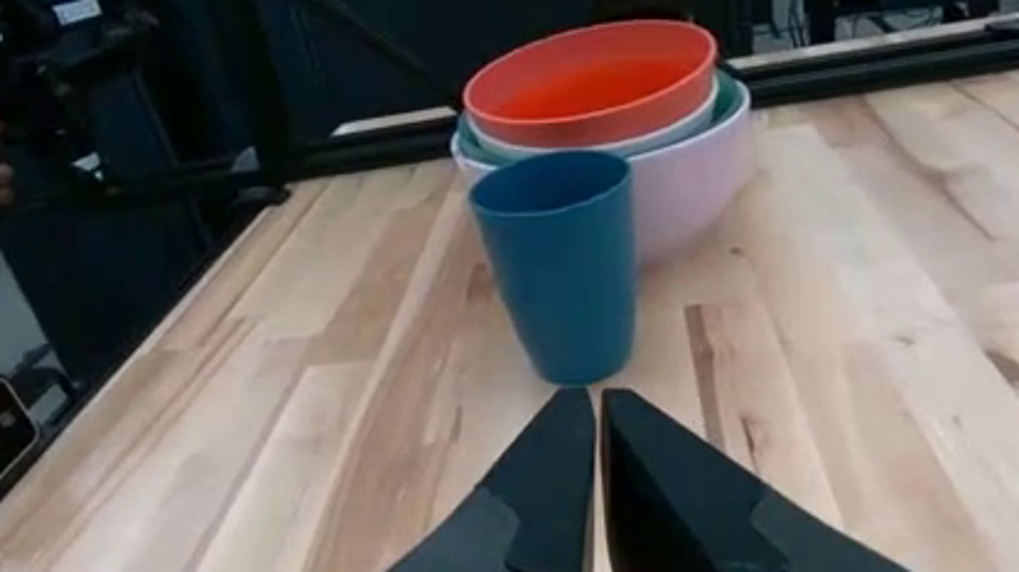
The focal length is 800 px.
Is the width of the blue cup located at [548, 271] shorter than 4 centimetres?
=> no
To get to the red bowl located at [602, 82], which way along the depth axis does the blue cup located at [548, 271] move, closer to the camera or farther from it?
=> farther
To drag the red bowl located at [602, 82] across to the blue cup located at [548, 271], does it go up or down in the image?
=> down
